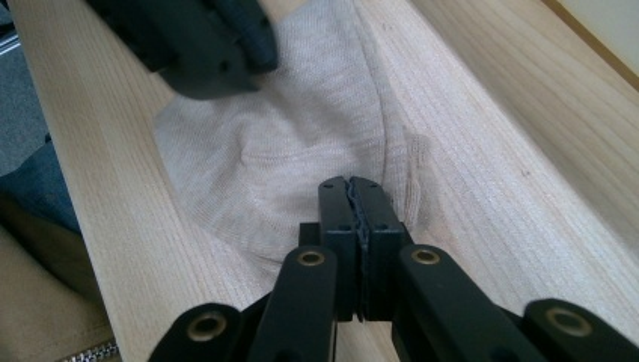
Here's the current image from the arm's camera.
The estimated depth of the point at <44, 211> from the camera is 22.1 centimeters.
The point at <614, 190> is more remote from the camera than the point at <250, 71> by 2.4 centimeters.
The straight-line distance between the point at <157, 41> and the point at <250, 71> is 2.5 centimeters.
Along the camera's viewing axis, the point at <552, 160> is 11.9 centimeters out.
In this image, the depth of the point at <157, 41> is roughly 7.1 centimeters.
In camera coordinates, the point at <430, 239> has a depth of 11.6 centimeters.
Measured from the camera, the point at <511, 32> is 13.5 centimeters away.
